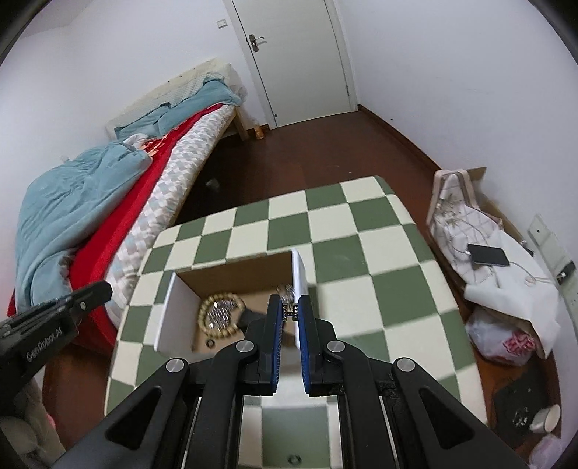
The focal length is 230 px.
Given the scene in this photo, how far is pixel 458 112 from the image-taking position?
2.157 ft

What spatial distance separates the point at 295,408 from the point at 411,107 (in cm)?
147.5

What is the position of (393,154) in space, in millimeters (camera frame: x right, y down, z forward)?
(691, -539, 1332)

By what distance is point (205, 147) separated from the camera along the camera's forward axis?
1.048m

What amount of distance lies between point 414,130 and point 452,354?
53.48 inches

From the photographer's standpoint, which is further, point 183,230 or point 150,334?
point 183,230

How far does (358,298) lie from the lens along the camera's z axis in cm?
27.6

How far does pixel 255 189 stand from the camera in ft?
4.595

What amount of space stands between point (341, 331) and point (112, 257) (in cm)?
56.0

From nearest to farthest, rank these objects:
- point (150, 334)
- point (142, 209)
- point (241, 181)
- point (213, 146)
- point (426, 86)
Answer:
point (150, 334), point (142, 209), point (426, 86), point (213, 146), point (241, 181)

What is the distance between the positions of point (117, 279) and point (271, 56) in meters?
2.141

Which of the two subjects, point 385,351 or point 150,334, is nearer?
point 385,351

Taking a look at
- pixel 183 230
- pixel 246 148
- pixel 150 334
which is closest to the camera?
pixel 150 334

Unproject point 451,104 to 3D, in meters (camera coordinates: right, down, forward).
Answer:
(0.711, -0.585, 0.689)

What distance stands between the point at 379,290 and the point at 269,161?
152.2 centimetres

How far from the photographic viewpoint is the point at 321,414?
0.186 m

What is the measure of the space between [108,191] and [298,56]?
1952 mm

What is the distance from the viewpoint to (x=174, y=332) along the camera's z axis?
25.4 cm

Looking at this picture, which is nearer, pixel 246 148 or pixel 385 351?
pixel 385 351

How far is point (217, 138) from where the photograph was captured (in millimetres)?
1245

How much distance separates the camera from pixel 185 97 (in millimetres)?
1705

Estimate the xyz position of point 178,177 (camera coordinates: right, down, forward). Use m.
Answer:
(-0.421, -0.221, 0.776)

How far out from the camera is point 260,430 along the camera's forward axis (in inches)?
7.24
